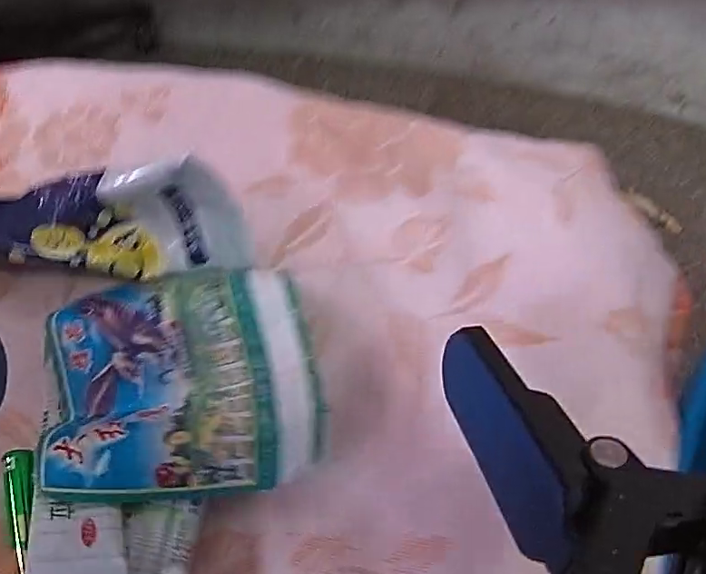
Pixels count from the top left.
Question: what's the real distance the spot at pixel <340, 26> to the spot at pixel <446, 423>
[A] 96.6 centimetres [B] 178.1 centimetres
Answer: A

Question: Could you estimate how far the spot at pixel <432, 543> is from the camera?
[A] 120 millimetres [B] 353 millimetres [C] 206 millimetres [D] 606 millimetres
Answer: A

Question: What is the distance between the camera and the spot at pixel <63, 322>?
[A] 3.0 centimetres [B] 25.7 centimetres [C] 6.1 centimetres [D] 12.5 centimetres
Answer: D

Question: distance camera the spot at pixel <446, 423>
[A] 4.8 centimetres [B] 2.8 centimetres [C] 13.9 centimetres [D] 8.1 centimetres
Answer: C

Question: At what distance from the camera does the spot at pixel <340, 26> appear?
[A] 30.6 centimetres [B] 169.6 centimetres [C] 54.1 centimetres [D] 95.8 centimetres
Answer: D

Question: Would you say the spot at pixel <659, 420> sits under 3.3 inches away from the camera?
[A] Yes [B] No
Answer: B

